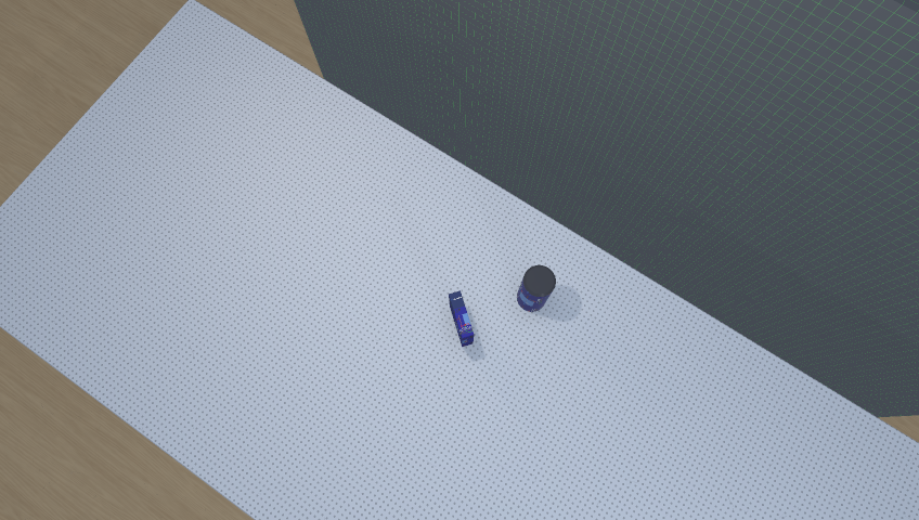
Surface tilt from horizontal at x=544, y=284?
0 deg.
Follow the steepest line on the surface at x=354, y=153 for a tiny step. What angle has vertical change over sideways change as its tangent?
0 deg.
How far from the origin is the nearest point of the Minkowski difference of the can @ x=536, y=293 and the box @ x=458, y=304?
4 inches.
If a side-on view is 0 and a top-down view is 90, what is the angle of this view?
74 deg.
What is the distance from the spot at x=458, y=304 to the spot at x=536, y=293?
5 inches.
